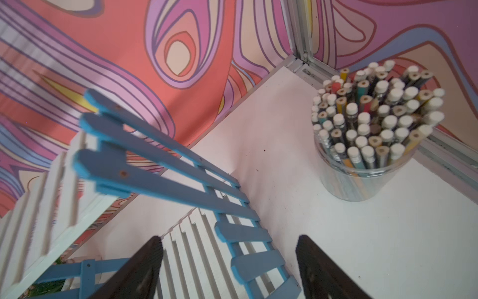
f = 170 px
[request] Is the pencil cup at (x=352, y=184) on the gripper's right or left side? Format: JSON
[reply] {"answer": "right"}
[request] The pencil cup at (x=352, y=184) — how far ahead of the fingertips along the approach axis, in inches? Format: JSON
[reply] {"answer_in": 3.8}
